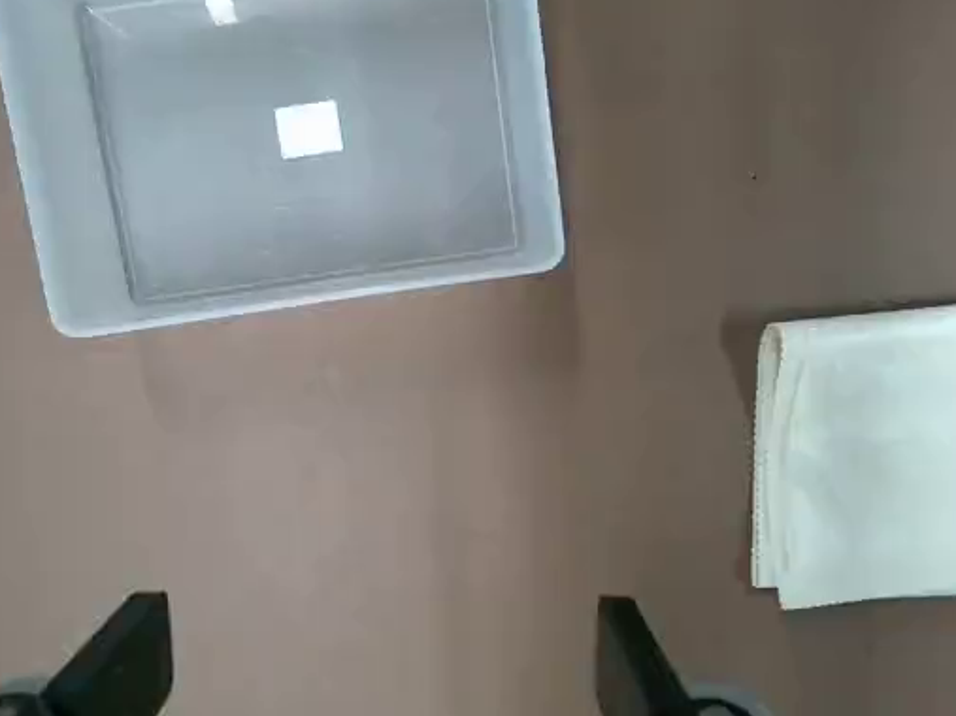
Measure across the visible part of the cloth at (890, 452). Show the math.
Real size ≈ 22.4 cm
Endpoints: (890, 313), (890, 596)
Size in the image = 596 − 313 = 283 px
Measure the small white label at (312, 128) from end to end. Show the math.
Real size ≈ 4.6 cm
Endpoints: (278, 135), (339, 124)
Size in the image = √((339 − 278)² + (135 − 124)²) = 62 px
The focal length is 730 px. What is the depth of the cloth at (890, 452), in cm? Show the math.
Distance = focal length × real size / size in the image = 730 × 22.4 / 283 = 57.8 cm
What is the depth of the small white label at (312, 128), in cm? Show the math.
Distance = focal length × real size / size in the image = 730 × 4.6 / 62 = 54.2 cm
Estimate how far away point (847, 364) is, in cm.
54.8
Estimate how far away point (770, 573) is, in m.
0.574
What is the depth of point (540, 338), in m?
0.553
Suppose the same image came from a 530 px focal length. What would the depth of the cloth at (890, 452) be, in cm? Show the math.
Distance = focal length × real size / size in the image = 530 × 22.4 / 283 = 42.0 cm
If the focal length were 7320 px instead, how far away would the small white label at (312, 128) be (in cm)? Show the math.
Distance = focal length × real size / size in the image = 7320 × 4.6 / 62 = 543.1 cm
